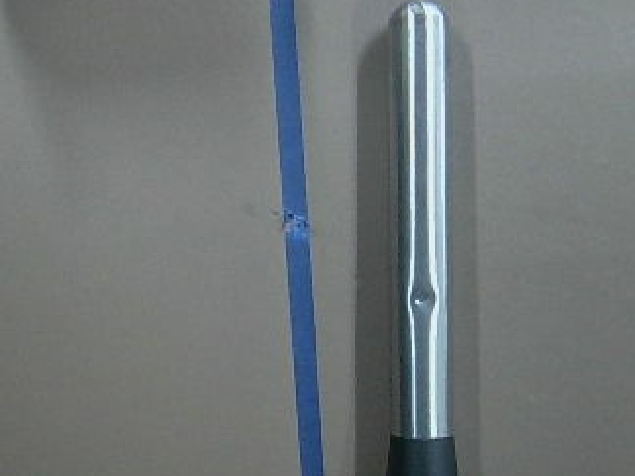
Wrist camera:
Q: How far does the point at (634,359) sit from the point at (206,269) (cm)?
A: approx. 18.0 cm
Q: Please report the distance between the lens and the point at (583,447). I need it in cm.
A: approx. 38.4 cm
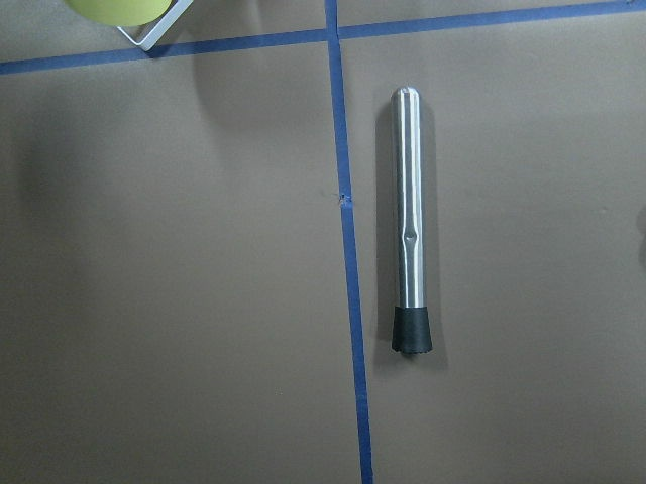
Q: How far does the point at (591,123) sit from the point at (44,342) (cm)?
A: approx. 48.7 cm
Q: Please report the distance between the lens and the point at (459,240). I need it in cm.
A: approx. 38.2 cm
